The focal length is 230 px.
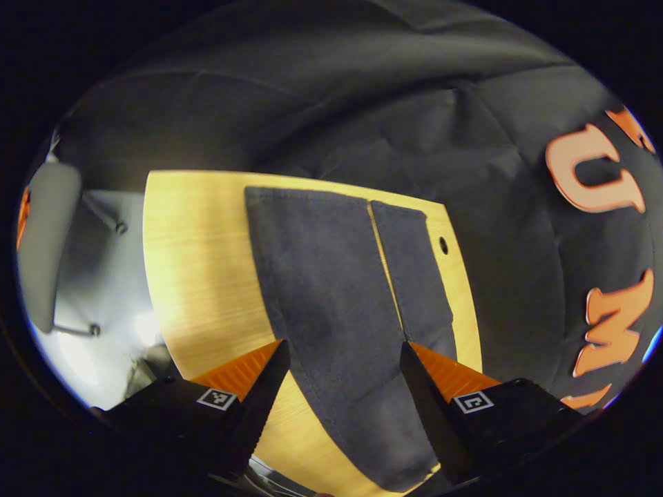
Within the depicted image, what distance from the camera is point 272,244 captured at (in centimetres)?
25.5

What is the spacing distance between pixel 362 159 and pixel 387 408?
0.85 m

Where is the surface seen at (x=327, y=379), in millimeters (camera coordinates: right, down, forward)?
(-9, 182, 227)

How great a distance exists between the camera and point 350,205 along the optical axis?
1.211 ft

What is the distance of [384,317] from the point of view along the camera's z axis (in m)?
0.33

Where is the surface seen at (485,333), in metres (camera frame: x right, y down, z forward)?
(0.553, 0.346, 0.599)

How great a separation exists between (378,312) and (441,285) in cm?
26.0

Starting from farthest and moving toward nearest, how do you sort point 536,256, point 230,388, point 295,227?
1. point 536,256
2. point 295,227
3. point 230,388

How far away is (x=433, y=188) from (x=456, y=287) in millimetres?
408

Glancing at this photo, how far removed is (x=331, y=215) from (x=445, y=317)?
0.39 m

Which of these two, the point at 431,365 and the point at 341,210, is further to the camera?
the point at 341,210

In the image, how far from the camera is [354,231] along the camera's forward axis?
0.35 metres

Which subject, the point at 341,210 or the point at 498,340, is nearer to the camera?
the point at 341,210

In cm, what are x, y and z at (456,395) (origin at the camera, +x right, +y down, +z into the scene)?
(5.3, 7.2, 6.4)

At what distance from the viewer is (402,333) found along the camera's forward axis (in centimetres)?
34.2

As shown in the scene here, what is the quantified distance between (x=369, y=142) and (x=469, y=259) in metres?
0.60

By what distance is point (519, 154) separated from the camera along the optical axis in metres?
0.41

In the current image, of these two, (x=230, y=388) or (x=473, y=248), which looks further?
(x=473, y=248)

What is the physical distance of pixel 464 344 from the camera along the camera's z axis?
1.670 ft

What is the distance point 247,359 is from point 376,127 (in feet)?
2.71

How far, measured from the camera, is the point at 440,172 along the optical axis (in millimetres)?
665

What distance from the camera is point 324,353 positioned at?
242 millimetres

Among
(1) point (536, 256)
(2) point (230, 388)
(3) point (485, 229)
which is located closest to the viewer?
(2) point (230, 388)
